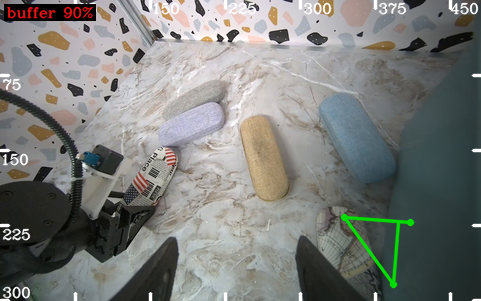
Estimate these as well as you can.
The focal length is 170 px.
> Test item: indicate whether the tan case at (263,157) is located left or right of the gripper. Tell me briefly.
From what I can see, right.
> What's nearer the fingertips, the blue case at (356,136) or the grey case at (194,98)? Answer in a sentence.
It's the blue case.
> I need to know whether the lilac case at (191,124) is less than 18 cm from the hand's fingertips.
Nope.
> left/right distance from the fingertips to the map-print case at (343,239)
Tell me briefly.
Just about 13.3 cm right.
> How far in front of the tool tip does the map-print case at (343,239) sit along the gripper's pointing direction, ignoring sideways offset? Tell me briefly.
Roughly 8.0 cm ahead of the tips.
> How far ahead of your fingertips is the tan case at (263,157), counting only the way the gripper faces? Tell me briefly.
Looks like 19.1 cm.
